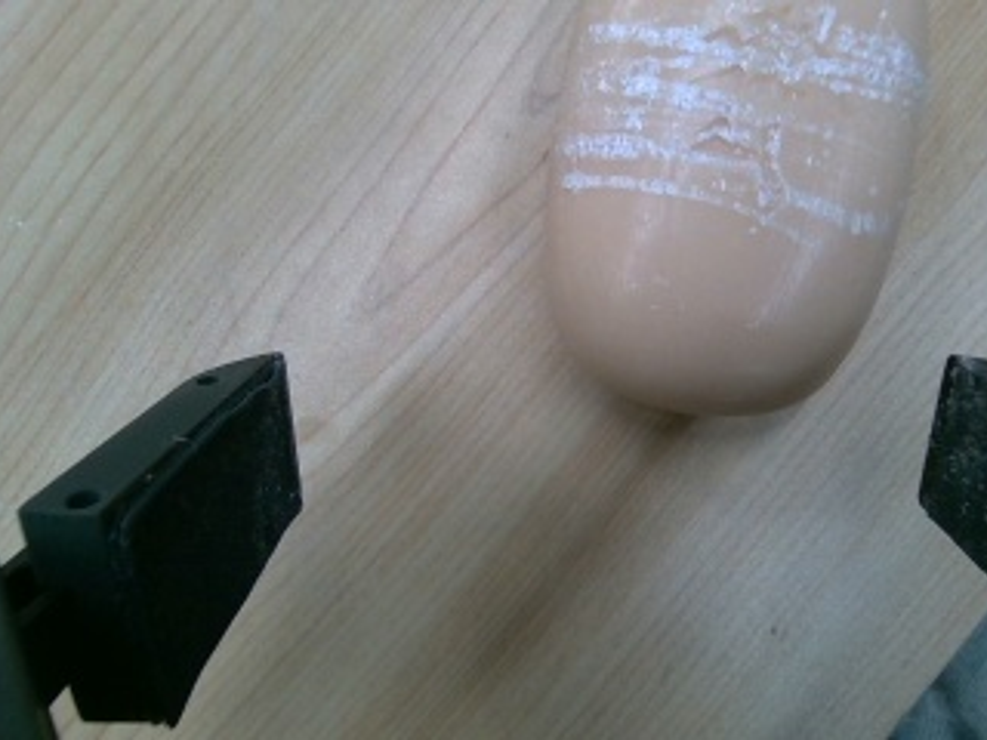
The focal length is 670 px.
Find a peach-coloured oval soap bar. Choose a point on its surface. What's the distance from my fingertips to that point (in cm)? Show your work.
Where the fingertips would meet: at (599, 382), depth ≈ 11.2 cm
Peach-coloured oval soap bar: at (738, 143), depth ≈ 9.9 cm
Forward = object depth − fingertip depth = 9.9 − 11.2 = -1.3 cm
Right of the fingertips ≈ 1.9 cm
Down from the fingertips ≈ -3.6 cm
Straight-line distance = √(forward² + right² + down²) = √((-1.3)² + 1.9² + (-3.6)²) = 4.3 cm
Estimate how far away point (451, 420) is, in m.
0.128
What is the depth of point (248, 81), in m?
0.126
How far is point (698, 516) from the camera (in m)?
0.129
